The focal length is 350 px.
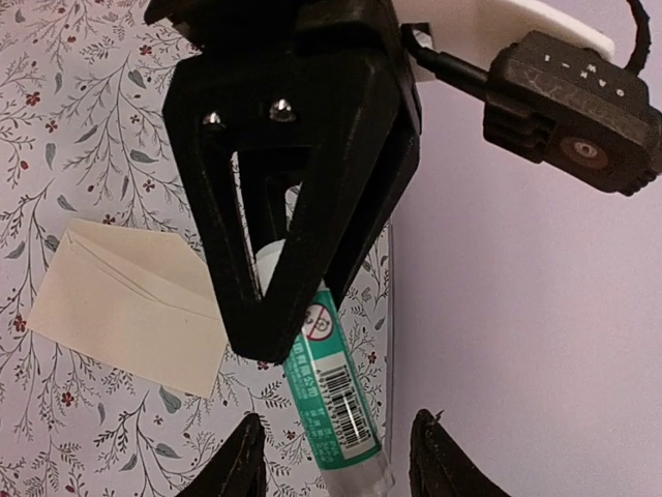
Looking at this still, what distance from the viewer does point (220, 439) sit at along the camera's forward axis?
359mm

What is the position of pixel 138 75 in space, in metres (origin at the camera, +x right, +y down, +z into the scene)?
(-0.246, -0.217, 0.365)

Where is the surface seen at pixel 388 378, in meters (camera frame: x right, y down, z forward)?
(0.093, 0.219, 0.555)

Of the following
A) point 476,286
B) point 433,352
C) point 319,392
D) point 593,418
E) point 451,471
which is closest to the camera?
point 451,471

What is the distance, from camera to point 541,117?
0.077 metres

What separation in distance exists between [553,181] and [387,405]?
43.4 centimetres

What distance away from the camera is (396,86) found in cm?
8.1

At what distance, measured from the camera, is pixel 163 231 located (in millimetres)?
366

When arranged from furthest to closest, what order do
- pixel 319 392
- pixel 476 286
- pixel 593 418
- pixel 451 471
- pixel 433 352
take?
pixel 433 352, pixel 476 286, pixel 593 418, pixel 319 392, pixel 451 471

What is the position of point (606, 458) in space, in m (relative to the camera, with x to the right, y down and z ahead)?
(0.341, 0.263, 0.290)

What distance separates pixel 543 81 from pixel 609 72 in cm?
2.0

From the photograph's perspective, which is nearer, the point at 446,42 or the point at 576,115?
the point at 576,115

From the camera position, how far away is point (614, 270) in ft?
1.117

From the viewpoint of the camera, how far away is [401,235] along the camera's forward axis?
62.5 centimetres

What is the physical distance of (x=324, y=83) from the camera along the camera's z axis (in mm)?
73

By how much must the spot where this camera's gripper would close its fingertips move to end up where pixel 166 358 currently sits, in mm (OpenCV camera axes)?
(-181, 69, 247)

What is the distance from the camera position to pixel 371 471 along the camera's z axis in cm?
8.1

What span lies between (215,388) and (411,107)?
0.373 m

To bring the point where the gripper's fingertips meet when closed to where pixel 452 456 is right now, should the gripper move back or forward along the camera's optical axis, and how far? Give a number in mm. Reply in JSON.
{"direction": "back", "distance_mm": 27}

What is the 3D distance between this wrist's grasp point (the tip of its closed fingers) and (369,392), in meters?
0.466

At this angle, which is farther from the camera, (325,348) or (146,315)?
(146,315)

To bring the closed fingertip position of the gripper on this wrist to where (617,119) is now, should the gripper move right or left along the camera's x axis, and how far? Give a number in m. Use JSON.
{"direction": "right", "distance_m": 0.066}

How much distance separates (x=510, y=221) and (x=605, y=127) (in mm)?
452

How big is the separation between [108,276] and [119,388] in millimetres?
118

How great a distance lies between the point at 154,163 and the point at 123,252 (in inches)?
4.38

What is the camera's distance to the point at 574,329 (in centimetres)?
37.0
